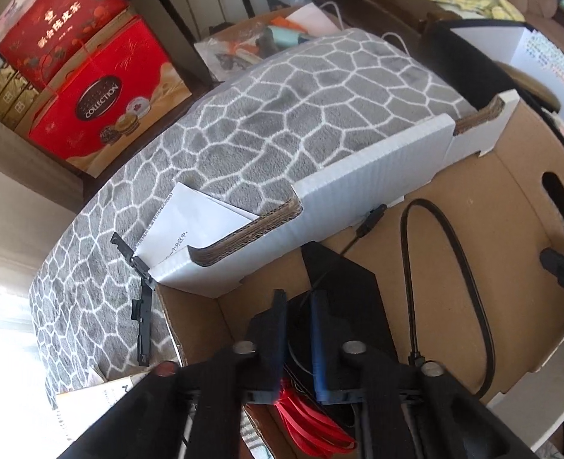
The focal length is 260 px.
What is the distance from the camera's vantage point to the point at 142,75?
0.394m

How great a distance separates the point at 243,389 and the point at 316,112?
19.6 cm

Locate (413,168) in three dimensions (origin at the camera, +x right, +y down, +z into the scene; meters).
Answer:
(0.071, -0.033, 0.123)

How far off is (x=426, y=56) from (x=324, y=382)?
1.130ft

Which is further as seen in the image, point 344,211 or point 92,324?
point 92,324

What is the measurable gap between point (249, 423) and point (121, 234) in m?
0.190

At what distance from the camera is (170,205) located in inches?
7.53

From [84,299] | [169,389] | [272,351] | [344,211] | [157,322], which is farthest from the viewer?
[84,299]

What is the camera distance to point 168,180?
205 millimetres

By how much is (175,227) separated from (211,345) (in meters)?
0.097

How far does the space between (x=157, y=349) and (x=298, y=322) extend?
11.8 cm

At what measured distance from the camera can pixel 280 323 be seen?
93 millimetres

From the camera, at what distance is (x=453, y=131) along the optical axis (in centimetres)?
11.1

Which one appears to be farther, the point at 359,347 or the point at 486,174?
the point at 486,174

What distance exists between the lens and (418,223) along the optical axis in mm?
147

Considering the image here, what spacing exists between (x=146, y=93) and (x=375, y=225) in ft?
1.754

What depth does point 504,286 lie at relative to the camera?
0.120 m

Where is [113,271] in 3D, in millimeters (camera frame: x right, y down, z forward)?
(-154, 37, 195)

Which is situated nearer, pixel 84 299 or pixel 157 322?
pixel 157 322

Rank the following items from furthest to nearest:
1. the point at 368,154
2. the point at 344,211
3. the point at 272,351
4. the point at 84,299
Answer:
1. the point at 84,299
2. the point at 344,211
3. the point at 368,154
4. the point at 272,351

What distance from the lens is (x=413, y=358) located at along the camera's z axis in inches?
4.82

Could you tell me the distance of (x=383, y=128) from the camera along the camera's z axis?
0.177 meters

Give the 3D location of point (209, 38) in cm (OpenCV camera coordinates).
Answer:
(-18.1, -45.3, 47.0)
